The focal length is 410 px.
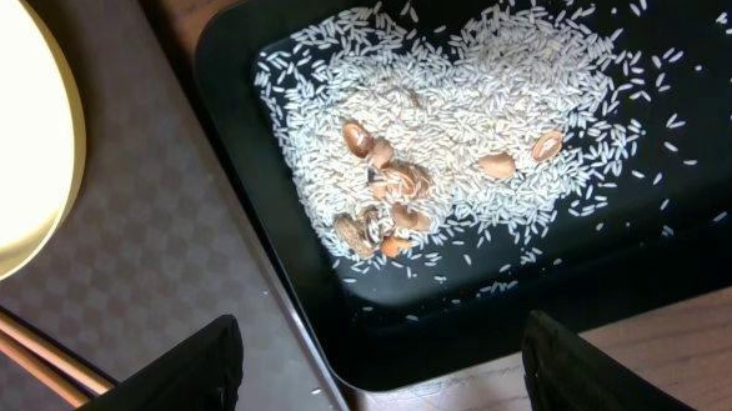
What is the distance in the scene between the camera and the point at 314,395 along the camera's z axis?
24.6cm

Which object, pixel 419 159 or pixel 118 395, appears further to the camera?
pixel 419 159

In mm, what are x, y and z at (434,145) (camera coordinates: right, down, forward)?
(34, -30, 203)

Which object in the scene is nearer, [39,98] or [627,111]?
[627,111]

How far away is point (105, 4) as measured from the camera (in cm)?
20.3

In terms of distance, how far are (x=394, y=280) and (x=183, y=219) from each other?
0.400ft

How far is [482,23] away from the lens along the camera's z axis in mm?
191

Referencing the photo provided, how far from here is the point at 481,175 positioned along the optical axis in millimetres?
206

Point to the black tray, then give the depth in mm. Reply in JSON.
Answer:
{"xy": [678, 227], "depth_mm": 208}

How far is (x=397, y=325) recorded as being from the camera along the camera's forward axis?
23.2 centimetres

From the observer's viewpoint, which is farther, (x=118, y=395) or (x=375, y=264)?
(x=375, y=264)

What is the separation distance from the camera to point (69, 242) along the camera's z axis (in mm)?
235

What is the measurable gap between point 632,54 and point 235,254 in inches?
8.96

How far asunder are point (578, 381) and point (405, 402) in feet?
0.65

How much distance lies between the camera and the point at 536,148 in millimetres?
201

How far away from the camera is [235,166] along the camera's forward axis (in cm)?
20.9

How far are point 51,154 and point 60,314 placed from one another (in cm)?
9.7

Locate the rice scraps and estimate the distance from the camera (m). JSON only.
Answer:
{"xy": [454, 115], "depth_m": 0.200}

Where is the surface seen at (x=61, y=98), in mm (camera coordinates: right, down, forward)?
(-152, -54, 204)
